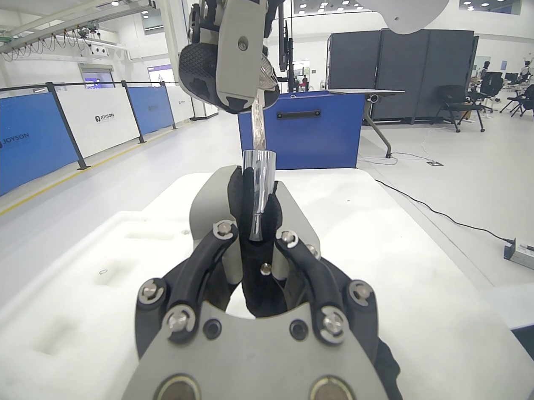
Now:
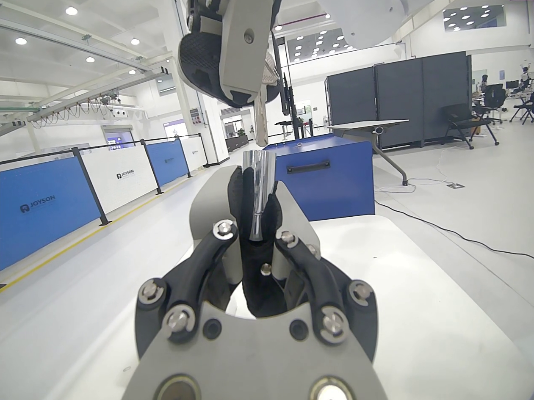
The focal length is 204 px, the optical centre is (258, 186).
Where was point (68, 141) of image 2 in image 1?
[42, 78]
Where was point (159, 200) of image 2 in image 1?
[141, 148]
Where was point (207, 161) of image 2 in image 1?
[194, 114]
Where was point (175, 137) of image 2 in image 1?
[161, 83]
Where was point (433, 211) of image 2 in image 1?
[408, 184]
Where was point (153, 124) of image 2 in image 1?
[136, 67]
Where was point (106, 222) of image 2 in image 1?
[85, 167]
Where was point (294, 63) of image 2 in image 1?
[298, 15]
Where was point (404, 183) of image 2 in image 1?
[387, 155]
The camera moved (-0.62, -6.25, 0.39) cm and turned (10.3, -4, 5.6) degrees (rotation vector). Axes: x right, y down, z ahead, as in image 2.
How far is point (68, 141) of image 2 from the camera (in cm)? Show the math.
In image 1: (42, 78)
Lens distortion: too large to triangulate
Estimated depth ≈ 509.1 cm
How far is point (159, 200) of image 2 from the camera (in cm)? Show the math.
In image 1: (141, 148)
Lens distortion: small
Corrected for the turn = (141, 148) rotated by (-10.3, 4, -5.6) degrees = (159, 196)
Disparity in y = 196 - 200 = -4 px, too small to triangulate
Estimated depth ≈ 396.1 cm
